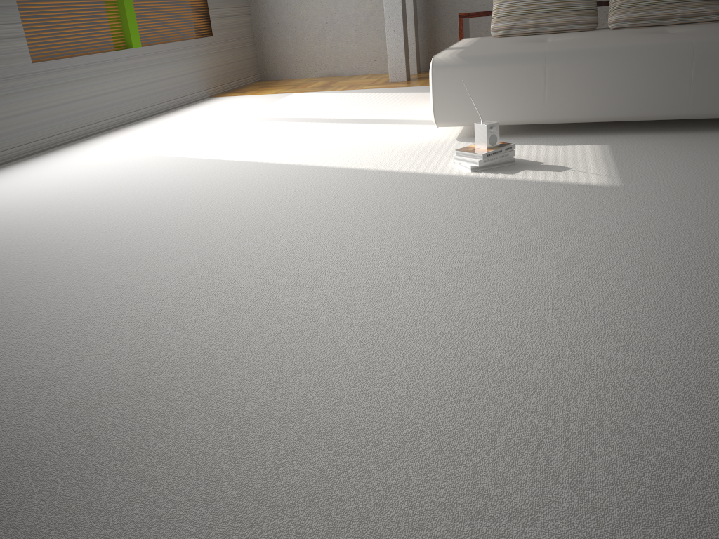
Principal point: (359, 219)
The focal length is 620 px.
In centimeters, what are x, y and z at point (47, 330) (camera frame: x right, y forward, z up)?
(-97, 193, -34)

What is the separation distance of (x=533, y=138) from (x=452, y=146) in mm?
493

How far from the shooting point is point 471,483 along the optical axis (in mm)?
1168

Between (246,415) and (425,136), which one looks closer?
(246,415)

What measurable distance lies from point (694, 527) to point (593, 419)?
0.98 feet

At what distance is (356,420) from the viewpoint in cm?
138

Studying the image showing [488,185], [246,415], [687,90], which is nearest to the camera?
[246,415]

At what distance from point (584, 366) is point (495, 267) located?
2.04 feet

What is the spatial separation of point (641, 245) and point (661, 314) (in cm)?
50

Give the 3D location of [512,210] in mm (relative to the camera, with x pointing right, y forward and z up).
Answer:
(637, 2590, 40)

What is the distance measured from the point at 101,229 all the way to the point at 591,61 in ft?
9.07

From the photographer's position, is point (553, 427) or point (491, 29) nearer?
point (553, 427)

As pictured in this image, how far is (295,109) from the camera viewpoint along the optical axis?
5725mm

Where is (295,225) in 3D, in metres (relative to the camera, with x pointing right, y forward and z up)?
(-0.28, 2.66, -0.02)

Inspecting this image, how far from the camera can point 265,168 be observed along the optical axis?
3.67 metres

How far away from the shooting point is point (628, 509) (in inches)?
42.5

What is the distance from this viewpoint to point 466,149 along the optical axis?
326 cm

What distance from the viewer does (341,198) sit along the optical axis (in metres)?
2.97

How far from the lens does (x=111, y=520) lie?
3.82 feet

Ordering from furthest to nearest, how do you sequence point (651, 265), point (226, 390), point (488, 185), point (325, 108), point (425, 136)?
point (325, 108)
point (425, 136)
point (488, 185)
point (651, 265)
point (226, 390)

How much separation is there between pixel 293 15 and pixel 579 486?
25.1 feet

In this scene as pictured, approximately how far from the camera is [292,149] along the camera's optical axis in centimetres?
410

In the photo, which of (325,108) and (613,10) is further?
(325,108)
